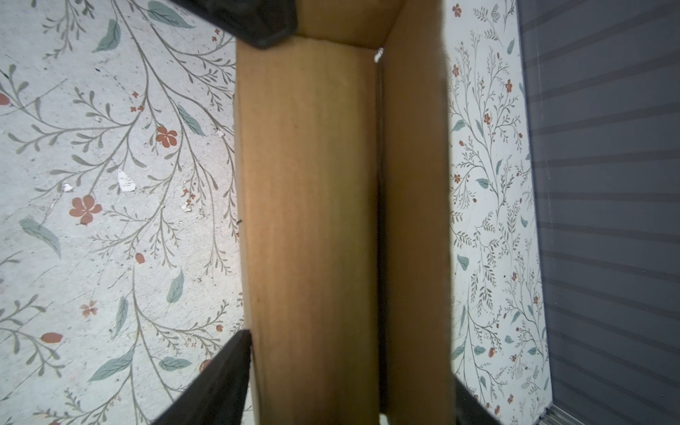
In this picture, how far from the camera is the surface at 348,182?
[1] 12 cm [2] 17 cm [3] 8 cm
[3] 8 cm
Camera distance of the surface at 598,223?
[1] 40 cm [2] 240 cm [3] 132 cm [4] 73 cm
[1] 40 cm
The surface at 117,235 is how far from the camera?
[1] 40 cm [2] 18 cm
[2] 18 cm
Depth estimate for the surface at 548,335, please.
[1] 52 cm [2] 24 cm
[1] 52 cm
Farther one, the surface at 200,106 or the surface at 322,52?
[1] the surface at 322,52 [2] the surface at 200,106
[2] the surface at 200,106
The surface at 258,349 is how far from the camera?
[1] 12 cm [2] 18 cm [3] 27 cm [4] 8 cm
[4] 8 cm
